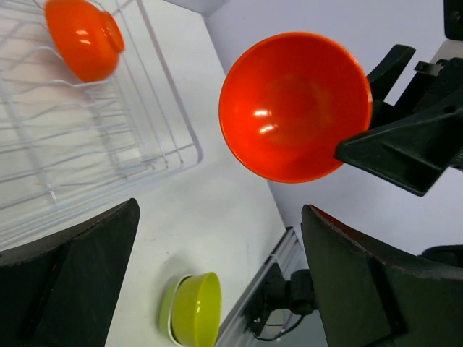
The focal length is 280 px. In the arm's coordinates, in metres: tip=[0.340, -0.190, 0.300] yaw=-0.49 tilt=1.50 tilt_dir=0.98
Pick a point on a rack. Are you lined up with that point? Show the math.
Rack: at (82, 144)
Where the gripper would land if lowered straight down: (6, 278)
Error right in the image ≈ 0.020 m
Error up in the image ≈ 0.191 m
Image right, in the arm's axes = (cos(yaw), sin(yaw)) = (cos(-0.49), sin(-0.49)) = (0.882, -0.471)
Image up, in the arm's axes = (-sin(yaw), cos(yaw)) = (0.471, 0.882)
Move = error right × image right + error up × image up = 0.020 × (0.882, -0.471) + 0.191 × (0.471, 0.882) = (0.108, 0.159) m
Goal = tip + move = (0.340, -0.190) + (0.108, 0.159) = (0.448, -0.031) m
Length of the move = √(0.108² + 0.159²) = 0.192 m
Lined up (within 0.02 m)? 0.192 ≥ 0.02, so no
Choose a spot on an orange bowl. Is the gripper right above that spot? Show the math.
Orange bowl: at (296, 93)
Where the gripper would land if lowered straight down: (6, 278)
Error right in the image ≈ 0.054 m
Error up in the image ≈ 0.116 m
Image right, in the arm's axes = (cos(yaw), sin(yaw)) = (cos(-0.49), sin(-0.49)) = (0.882, -0.471)
Image up, in the arm's axes = (-sin(yaw), cos(yaw)) = (0.471, 0.882)
Move = error right × image right + error up × image up = 0.054 × (0.882, -0.471) + 0.116 × (0.471, 0.882) = (0.102, 0.077) m
Goal = tip + move = (0.340, -0.190) + (0.102, 0.077) = (0.442, -0.113) m
Length of the move = √(0.102² + 0.077²) = 0.128 m
Lined up (within 0.02 m)? 0.128 ≥ 0.02, so no
